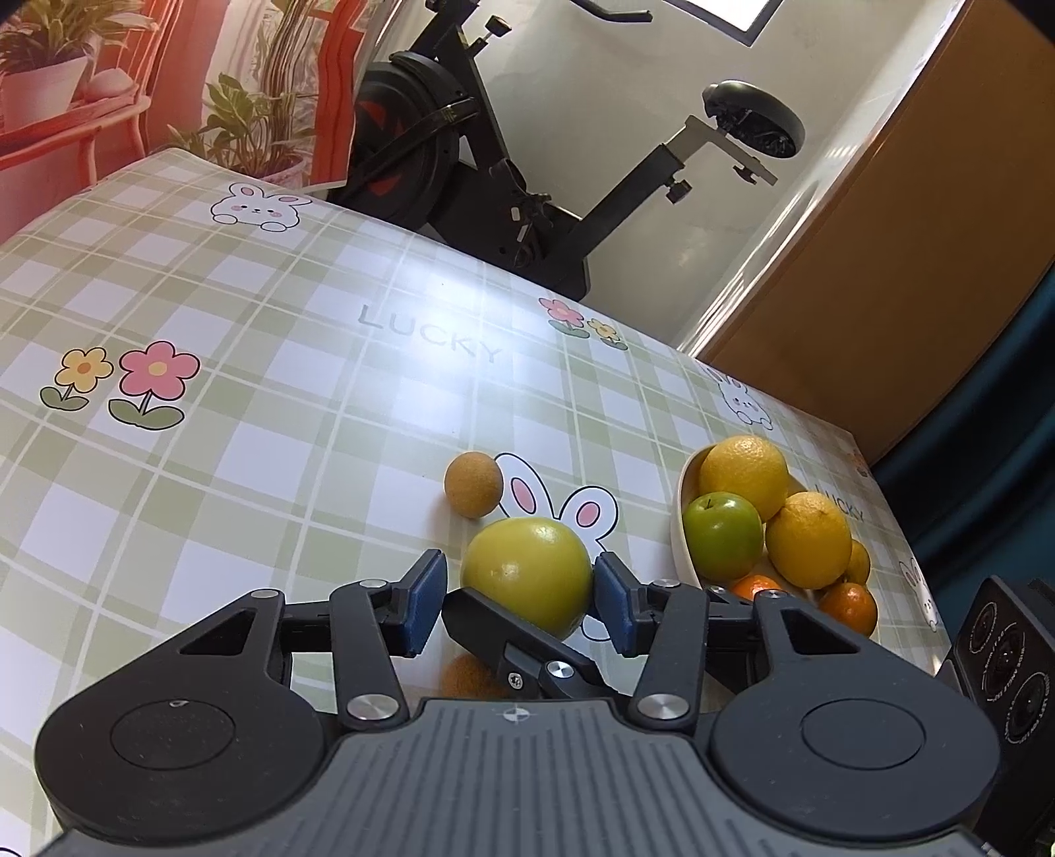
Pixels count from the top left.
Q: Starting from the centre of the picture, which direction leads away from the green apple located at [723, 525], left or right?
A: left
Q: If the arm slides the green apple to the left in the image, does that move it toward or away from the small brown round fruit located at [474, 477]?
A: toward
